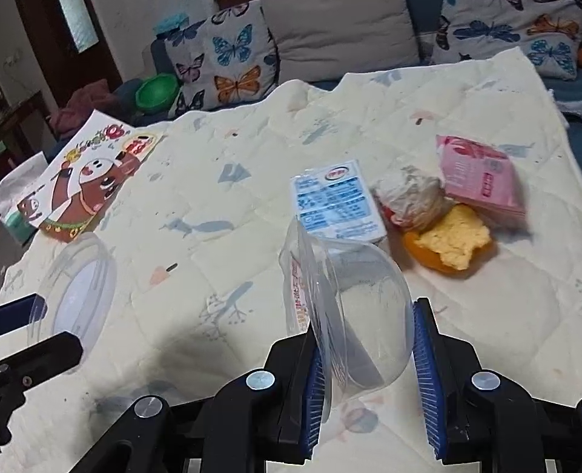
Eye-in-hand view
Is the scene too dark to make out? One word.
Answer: No
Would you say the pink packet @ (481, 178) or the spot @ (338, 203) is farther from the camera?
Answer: spot @ (338, 203)
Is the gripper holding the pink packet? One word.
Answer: No
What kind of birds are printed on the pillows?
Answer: They're butterflies, not birds.
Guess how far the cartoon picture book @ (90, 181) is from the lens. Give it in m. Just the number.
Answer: 0.561
